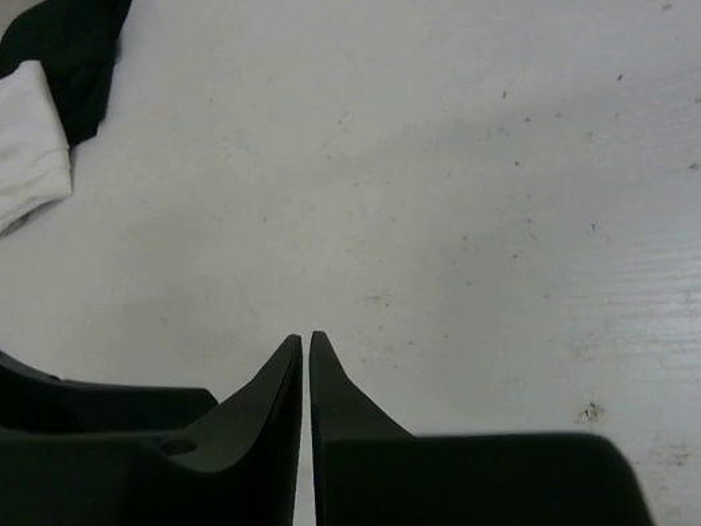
(1) Is the spot at (209, 240) nearer to the camera than the spot at (405, 386), or the other way round? Tell me briefly.
Solution: The spot at (405, 386), I think.
(2) Where along the depth axis is the spot at (189, 127), counting from the camera? Measure in cm. Tell me briefly.
Solution: Its depth is about 41.9 centimetres.
(3) So how far is the spot at (521, 273) from the spot at (553, 230)? Measure in cm. Tell me briefly.
Solution: Around 2.4 centimetres, point to point.
(4) The spot at (396, 308) to the spot at (405, 386), how far? Measure in cm. Tell me briefly.
Solution: It comes to 4.0 centimetres.
(5) Need depth of the spot at (553, 230) from the camera. Measure in cm. Tell me briefly.
Solution: I'd estimate 24.6 centimetres.
